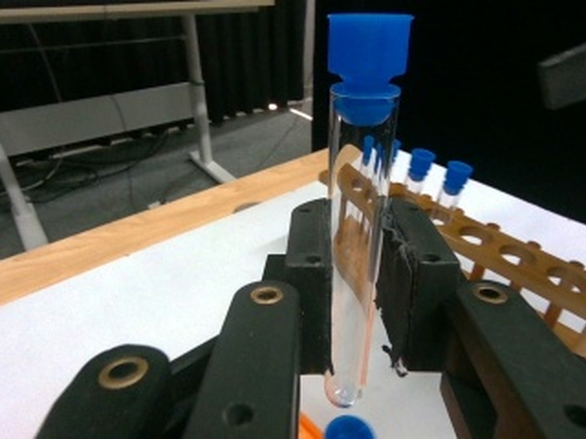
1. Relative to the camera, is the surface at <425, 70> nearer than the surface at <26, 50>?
yes
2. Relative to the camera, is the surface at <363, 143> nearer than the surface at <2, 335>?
yes
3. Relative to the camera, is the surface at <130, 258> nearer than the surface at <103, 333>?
no
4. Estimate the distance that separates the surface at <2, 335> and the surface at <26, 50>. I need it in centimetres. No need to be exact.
~169 centimetres
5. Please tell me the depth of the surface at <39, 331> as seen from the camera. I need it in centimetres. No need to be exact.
~31 centimetres
